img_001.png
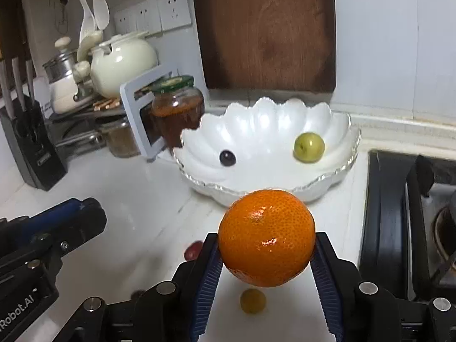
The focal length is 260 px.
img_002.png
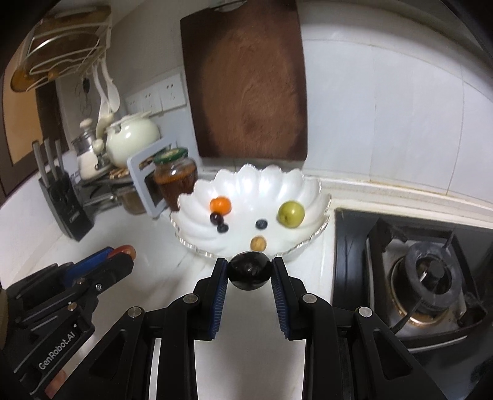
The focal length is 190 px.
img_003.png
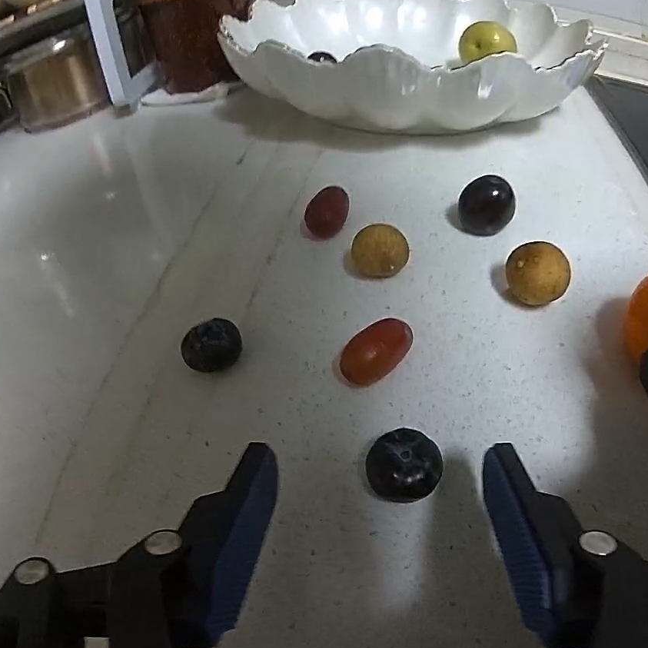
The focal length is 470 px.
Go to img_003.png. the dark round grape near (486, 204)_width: 2.7 cm
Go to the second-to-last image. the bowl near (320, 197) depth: 33.3 cm
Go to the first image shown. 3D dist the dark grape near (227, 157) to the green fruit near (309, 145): 13.4 cm
